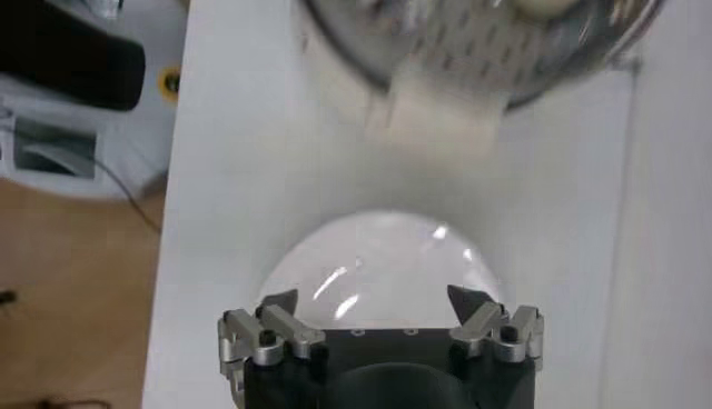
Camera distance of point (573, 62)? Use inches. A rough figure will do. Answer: In this image, the depth of point (573, 62) is roughly 12 inches.
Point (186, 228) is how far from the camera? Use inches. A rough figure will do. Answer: Looking through the camera, point (186, 228) is about 16 inches away.
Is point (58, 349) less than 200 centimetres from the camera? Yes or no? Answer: yes
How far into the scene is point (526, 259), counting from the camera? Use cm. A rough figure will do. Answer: The distance from the camera to point (526, 259) is 48 centimetres.
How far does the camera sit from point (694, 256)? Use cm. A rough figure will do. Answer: From the viewpoint of this photo, point (694, 256) is 52 centimetres away.
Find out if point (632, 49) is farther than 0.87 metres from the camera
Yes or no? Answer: no
